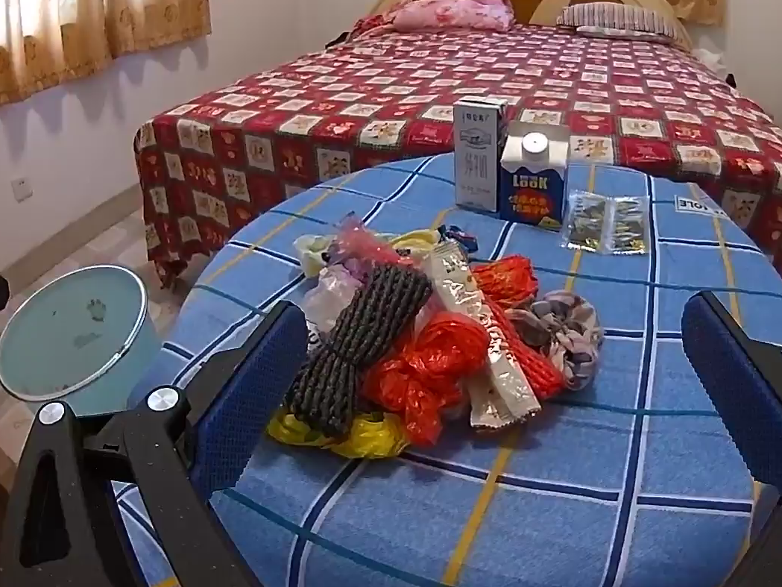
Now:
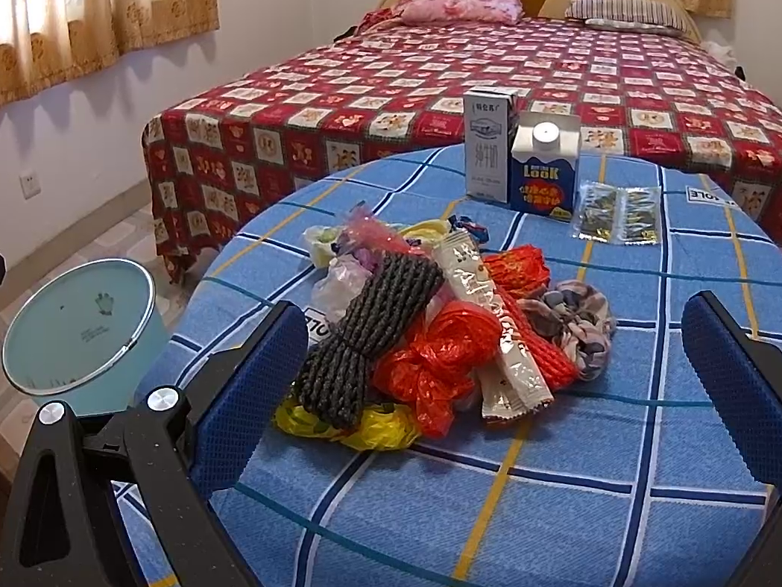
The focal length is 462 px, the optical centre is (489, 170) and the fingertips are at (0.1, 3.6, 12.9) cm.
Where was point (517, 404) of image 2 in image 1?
[505, 414]
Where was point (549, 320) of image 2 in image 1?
[537, 330]
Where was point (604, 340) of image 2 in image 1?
[592, 350]
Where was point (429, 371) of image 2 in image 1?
[417, 380]
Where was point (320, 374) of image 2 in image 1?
[311, 384]
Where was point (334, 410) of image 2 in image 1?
[325, 419]
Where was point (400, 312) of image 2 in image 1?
[390, 323]
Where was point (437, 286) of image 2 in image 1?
[426, 297]
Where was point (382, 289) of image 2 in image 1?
[372, 299]
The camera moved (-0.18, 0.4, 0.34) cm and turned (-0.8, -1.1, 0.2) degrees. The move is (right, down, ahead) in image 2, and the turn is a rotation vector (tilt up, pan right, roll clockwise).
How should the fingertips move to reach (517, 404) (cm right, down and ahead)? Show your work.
In image 1: (505, 414)
Lens distortion: too large to triangulate
Estimated depth ≈ 25.2 cm
Right of the camera ≈ 1.6 cm
Down from the camera ≈ 14.1 cm
From the fingertips = (right, down, depth) - fingertips = (1.6, 14.1, 25.2) - (0.1, 3.6, 12.9) = (1.5, 10.5, 12.3) cm
Between the fingers? no
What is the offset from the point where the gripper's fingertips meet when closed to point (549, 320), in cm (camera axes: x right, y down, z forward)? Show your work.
In image 1: (537, 330)
Lens distortion: small
Corrected for the turn = (537, 330) rotated by (0.8, 1.1, -0.2) degrees = (546, 323)
Parallax in x = 546 - 549 = -3 px, too small to triangulate
Estimated depth ≈ 33.0 cm
Right of the camera ≈ 4.4 cm
Down from the camera ≈ 11.2 cm
From the fingertips = (right, down, depth) - fingertips = (4.4, 11.2, 33.0) - (0.1, 3.6, 12.9) = (4.3, 7.6, 20.1) cm
Between the fingers? no
